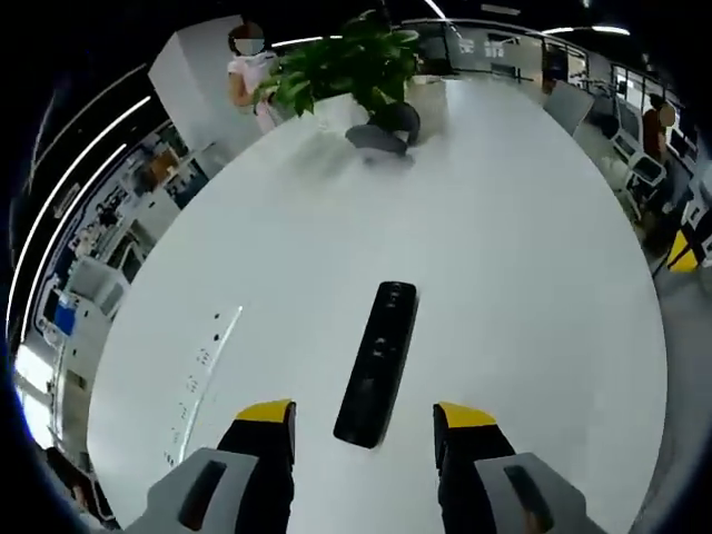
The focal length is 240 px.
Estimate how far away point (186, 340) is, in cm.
27.3
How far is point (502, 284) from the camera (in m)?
0.214
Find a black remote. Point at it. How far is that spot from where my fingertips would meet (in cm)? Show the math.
Where the fingertips would meet: pixel (363, 375), depth ≈ 12.4 cm
Black remote: pixel (369, 397), depth ≈ 17.8 cm
Ahead = object depth - fingertip depth = 17.8 - 12.4 = 5.4 cm
Right of the fingertips ≈ 0.4 cm
Down from the fingertips ≈ 4.2 cm
Total distance = √(ahead² + right² + down²) = √(5.4² + 0.4² + 4.2²) = 6.9 cm
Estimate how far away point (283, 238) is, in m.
0.334
